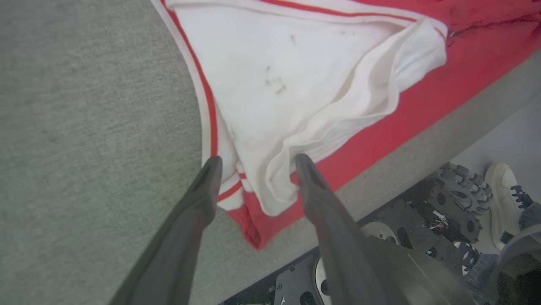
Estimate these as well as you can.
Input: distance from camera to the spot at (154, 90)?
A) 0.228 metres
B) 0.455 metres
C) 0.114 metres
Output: C
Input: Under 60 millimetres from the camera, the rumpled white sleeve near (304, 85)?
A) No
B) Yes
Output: A
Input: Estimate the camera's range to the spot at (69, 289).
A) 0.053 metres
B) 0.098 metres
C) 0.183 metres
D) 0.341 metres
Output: B
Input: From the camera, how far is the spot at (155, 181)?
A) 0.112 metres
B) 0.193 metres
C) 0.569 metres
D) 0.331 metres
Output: A
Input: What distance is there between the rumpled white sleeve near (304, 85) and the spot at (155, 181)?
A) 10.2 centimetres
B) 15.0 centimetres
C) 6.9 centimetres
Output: A
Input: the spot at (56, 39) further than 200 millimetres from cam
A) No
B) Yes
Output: A
